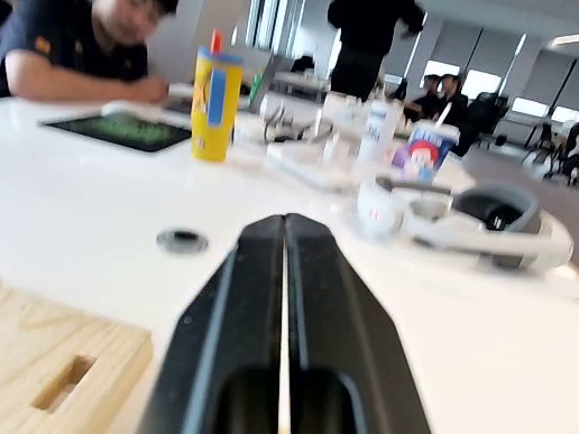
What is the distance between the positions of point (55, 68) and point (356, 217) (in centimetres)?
79.0

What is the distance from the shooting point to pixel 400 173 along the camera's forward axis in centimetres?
94.0

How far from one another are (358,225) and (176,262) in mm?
302

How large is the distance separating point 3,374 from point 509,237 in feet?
1.71

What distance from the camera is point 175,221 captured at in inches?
16.67

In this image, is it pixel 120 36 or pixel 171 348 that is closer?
pixel 171 348

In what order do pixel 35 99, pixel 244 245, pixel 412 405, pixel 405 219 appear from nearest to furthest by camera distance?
pixel 412 405 → pixel 244 245 → pixel 405 219 → pixel 35 99

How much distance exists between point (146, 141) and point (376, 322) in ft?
2.35

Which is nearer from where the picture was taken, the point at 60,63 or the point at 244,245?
the point at 244,245

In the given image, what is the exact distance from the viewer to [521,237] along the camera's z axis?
0.46m

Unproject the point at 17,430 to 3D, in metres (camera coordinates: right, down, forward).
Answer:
(-0.133, 0.104, 0.162)

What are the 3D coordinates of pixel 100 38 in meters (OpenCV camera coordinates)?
(-0.578, -0.545, 1.014)

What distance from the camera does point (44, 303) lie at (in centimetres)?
23.4

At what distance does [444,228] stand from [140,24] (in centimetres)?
102.1

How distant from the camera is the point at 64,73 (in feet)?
2.65

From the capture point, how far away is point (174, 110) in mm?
1012

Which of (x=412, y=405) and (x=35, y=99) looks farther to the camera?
(x=35, y=99)

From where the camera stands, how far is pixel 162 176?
539 millimetres

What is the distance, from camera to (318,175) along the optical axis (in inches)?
26.08

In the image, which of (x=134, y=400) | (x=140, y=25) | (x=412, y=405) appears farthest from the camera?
(x=140, y=25)

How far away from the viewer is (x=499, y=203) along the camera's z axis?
1.843ft

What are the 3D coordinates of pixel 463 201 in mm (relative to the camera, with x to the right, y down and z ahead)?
(296, -27, 591)

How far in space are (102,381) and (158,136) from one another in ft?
2.10
